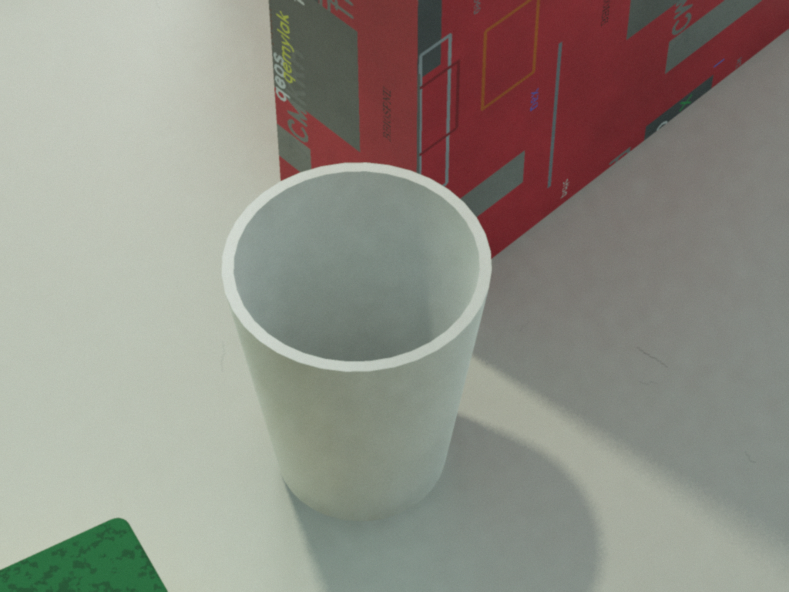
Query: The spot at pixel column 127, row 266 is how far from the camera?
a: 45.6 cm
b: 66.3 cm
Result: b
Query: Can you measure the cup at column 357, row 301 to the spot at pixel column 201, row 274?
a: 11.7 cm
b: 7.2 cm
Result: b
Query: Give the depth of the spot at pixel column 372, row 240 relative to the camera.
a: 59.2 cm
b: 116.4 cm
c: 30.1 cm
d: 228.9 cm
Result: a
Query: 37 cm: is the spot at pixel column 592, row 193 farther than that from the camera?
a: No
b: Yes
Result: b
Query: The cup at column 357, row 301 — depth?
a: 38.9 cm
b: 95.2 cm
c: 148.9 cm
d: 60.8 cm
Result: d
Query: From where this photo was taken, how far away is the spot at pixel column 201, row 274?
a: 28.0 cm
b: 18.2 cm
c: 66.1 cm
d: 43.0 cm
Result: c
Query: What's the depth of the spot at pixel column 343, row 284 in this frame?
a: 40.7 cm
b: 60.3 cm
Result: b
